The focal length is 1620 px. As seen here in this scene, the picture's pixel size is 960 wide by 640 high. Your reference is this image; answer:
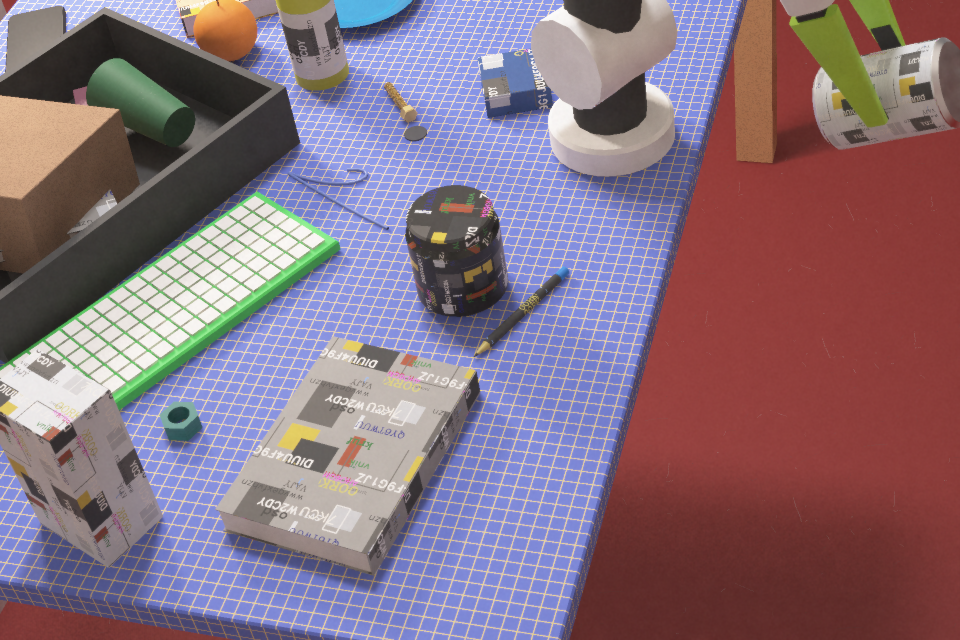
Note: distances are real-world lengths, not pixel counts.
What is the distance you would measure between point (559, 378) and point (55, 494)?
0.45m

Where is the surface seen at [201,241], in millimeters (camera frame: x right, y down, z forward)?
(-280, -79, 1628)

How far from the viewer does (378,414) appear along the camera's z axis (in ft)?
4.63

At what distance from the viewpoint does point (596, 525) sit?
1.34 m

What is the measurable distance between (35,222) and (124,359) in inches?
6.66

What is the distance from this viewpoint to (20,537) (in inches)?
55.14

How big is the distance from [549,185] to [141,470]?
0.53m

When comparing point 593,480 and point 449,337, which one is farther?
point 449,337

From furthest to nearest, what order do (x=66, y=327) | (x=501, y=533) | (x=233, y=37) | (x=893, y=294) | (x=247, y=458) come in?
1. (x=893, y=294)
2. (x=233, y=37)
3. (x=66, y=327)
4. (x=247, y=458)
5. (x=501, y=533)

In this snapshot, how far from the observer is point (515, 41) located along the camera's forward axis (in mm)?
1836

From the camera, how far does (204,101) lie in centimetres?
181.7

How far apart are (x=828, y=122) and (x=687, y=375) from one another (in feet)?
4.54

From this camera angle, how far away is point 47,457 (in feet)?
4.19

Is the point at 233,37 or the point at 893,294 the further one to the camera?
the point at 893,294

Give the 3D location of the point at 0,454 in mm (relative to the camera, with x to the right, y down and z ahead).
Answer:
(-437, 122, 1475)

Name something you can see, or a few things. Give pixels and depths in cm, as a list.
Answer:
- keyboard [187, 298]: 156.9 cm

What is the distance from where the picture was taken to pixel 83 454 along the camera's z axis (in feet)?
4.22

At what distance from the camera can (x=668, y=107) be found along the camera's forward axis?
1657 millimetres
